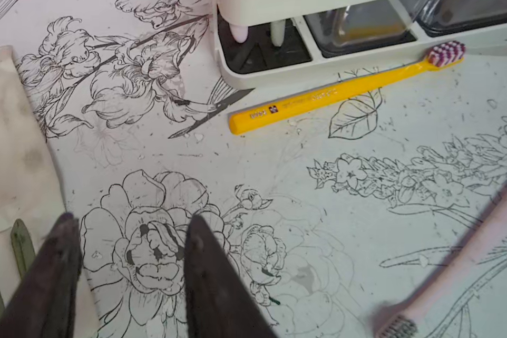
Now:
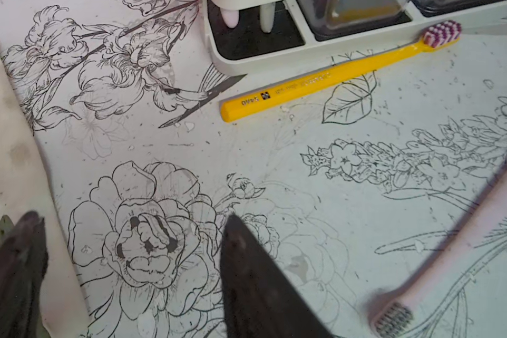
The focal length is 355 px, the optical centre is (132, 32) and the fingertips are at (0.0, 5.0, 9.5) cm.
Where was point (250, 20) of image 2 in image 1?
[259, 35]
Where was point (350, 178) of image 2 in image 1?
[356, 192]
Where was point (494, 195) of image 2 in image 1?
[497, 213]
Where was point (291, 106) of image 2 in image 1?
[298, 120]
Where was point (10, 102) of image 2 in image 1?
[24, 109]
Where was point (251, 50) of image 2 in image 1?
[260, 64]
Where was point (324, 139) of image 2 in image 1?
[331, 153]
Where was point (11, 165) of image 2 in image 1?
[25, 171]
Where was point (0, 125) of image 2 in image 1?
[14, 131]
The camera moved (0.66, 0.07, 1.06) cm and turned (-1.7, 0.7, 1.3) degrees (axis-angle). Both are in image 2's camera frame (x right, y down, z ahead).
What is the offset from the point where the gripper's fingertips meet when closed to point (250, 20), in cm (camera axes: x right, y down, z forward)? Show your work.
In image 1: (259, 35)
Lens distortion: small
Corrected for the turn = (259, 35) rotated by (1.7, -0.7, -1.3) degrees = (254, 22)
Parallax in x = 254 - 250 = 4 px, too small to triangulate
Estimated depth ≈ 29.5 cm
Right of the camera = (x - centre x) * depth / focal length = (250 - 132) * 29.5 / 355 = 9.8 cm
Down from the camera = (y - centre y) * depth / focal length = (20 - 32) * 29.5 / 355 = -1.0 cm
From the fingertips = (right, down, depth) - fingertips = (9.8, -1.0, 29.5) - (0.0, 5.0, 9.5) = (9.8, -6.0, 20.0) cm
Would the fingertips close on that exact spot? no
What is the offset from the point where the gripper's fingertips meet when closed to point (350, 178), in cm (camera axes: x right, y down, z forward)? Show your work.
In image 1: (356, 192)
Lens distortion: small
Corrected for the turn = (356, 192) rotated by (1.7, -0.7, -1.3) degrees = (351, 173)
Parallax in y = 173 - 178 = -5 px, too small to triangulate
Estimated depth ≈ 23.2 cm
Right of the camera ≈ 14.3 cm
Down from the camera ≈ 9.0 cm
From the fingertips = (right, down, depth) - fingertips = (14.3, 9.0, 23.2) - (0.0, 5.0, 9.5) = (14.3, 4.0, 13.7) cm
Would the fingertips close on that exact spot? no
